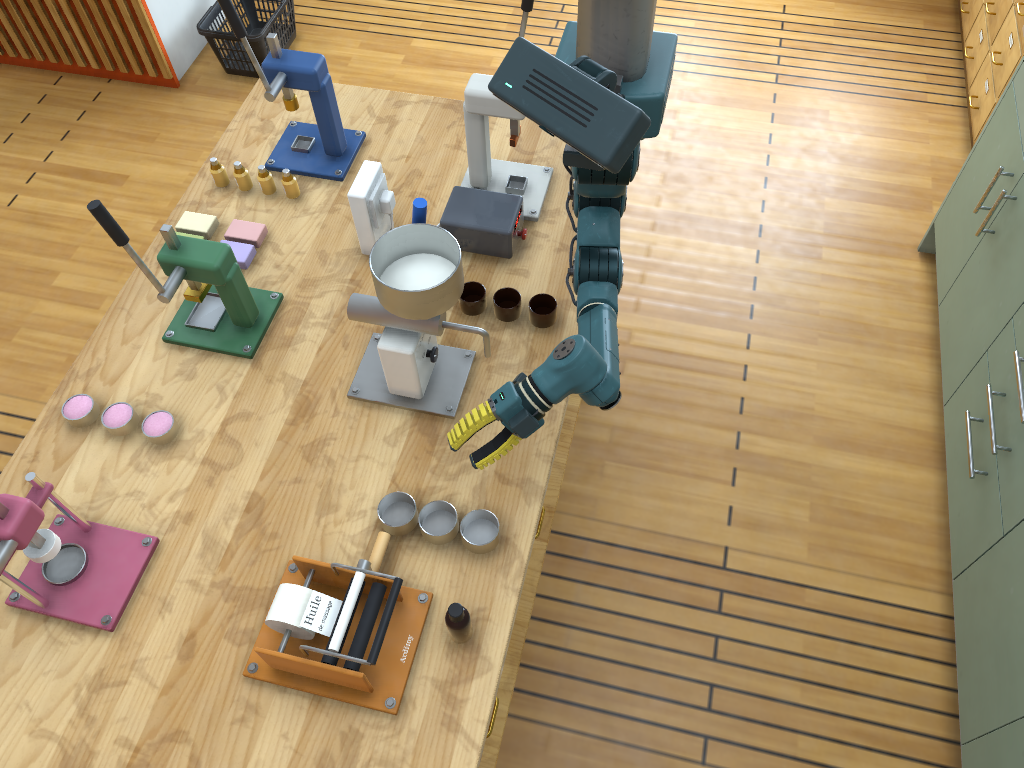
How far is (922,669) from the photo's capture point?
219.2cm

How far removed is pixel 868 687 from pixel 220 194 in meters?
2.053

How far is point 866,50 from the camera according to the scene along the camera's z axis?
367.5 cm

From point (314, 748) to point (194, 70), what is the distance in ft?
10.917

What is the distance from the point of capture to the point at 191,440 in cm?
157.9

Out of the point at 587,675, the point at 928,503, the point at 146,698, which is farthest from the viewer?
the point at 928,503

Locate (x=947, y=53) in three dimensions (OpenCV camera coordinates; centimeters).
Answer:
(191.8, -145.5, 364.9)

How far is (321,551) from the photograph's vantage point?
1.447 meters

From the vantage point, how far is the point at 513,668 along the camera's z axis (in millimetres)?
2023

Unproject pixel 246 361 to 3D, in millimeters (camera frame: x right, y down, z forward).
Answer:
(-538, -46, 1680)

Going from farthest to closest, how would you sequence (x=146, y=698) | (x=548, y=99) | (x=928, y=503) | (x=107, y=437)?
1. (x=928, y=503)
2. (x=107, y=437)
3. (x=146, y=698)
4. (x=548, y=99)

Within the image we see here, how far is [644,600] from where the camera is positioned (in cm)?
231.4

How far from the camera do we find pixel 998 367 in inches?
84.00

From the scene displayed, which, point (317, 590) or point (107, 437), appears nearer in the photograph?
point (317, 590)

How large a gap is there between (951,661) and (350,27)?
11.470ft

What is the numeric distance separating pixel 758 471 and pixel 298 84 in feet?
5.538

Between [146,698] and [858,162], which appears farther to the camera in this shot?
[858,162]

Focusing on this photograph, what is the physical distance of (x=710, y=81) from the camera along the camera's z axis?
11.746 ft

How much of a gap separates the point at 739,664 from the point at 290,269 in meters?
1.532

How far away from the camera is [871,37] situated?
3726 mm

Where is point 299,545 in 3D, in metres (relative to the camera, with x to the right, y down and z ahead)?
(-0.373, 0.284, 1.454)

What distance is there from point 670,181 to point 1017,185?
128.0cm
